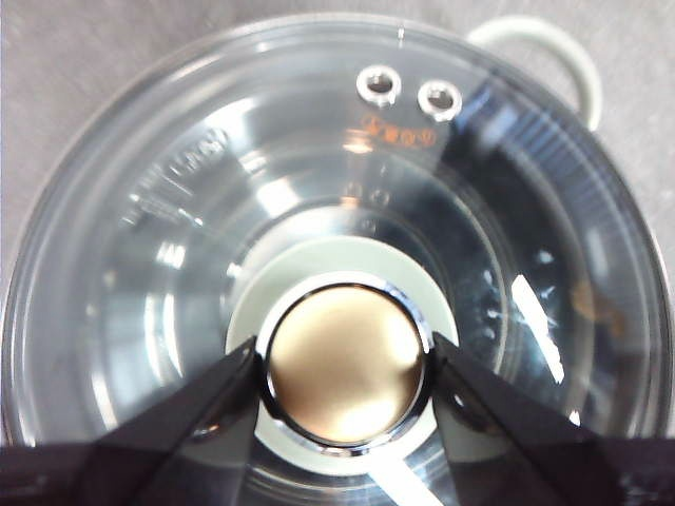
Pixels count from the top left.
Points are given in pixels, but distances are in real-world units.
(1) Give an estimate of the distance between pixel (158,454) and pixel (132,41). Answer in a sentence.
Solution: Pixel (132,41) lies at a distance from pixel (158,454) of about 332 millimeters.
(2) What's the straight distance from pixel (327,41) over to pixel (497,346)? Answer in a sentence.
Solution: The direct distance between pixel (327,41) and pixel (497,346) works out to 164 millimeters.
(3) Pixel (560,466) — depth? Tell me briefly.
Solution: The picture puts pixel (560,466) at a depth of 66 millimeters.
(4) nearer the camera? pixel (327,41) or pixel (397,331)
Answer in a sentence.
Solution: Of pixel (327,41) and pixel (397,331), the shallower in depth is pixel (397,331).
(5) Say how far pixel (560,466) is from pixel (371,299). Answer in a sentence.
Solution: The vector from pixel (560,466) to pixel (371,299) has a length of 58 millimeters.
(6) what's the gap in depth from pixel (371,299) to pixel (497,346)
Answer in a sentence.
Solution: Along the optical axis, pixel (497,346) is offset behind pixel (371,299) by 126 millimeters.
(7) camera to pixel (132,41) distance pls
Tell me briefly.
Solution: The distance from the camera to pixel (132,41) is 330 millimeters.
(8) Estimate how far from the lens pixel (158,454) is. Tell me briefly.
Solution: Pixel (158,454) sits 73 millimeters from the camera.
